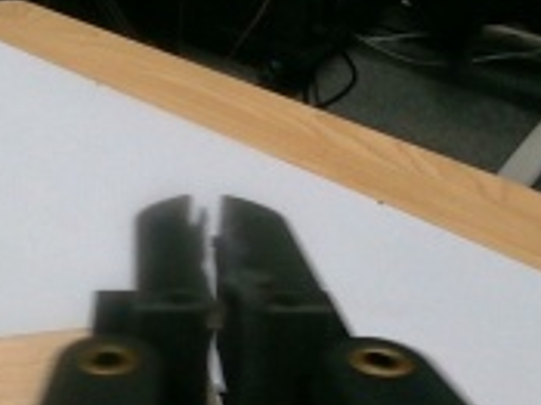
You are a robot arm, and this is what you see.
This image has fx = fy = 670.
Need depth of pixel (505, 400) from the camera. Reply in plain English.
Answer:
Roughly 0.28 m.
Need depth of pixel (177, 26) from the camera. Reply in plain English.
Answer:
Roughly 1.66 m.
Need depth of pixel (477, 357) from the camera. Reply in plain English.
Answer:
Roughly 0.30 m.
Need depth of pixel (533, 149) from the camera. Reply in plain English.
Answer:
Roughly 1.61 m.
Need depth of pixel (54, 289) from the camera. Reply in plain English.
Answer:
Roughly 0.29 m.
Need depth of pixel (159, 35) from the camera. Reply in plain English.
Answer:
Roughly 1.69 m.
